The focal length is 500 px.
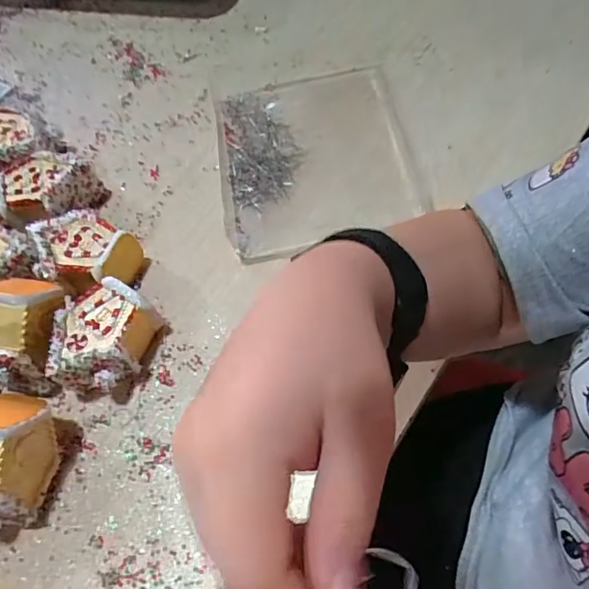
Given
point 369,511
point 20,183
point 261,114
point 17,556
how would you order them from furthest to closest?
point 261,114 > point 20,183 > point 17,556 > point 369,511

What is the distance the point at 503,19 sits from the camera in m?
0.542

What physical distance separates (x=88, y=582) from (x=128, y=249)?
0.244m

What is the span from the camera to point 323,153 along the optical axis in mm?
488

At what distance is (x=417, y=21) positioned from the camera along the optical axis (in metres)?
0.555

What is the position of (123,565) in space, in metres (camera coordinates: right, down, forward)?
(-0.114, 0.181, 0.333)

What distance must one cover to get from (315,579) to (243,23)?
59.3 cm

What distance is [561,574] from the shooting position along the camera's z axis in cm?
29.2

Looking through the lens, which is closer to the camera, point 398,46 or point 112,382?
point 112,382

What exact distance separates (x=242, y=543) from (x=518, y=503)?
27.6 cm

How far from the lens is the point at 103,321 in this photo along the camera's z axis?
0.376 m

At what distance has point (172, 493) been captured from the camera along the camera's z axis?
351mm

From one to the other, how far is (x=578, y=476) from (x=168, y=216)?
381mm

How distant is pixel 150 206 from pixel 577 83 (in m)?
0.428

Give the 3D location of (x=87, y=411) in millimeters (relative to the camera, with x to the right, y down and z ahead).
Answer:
(-159, 91, 391)

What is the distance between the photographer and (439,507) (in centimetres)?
40.1

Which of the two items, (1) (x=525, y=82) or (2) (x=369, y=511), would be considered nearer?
(2) (x=369, y=511)

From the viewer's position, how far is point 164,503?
349 millimetres

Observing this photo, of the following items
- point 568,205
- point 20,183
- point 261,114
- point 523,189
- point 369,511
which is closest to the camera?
point 369,511

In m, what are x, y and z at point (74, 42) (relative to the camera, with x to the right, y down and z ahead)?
(-0.259, -0.297, 0.614)

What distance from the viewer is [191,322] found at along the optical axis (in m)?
0.415

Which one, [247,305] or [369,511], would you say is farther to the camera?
[247,305]

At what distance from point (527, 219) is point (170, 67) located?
44.3 cm
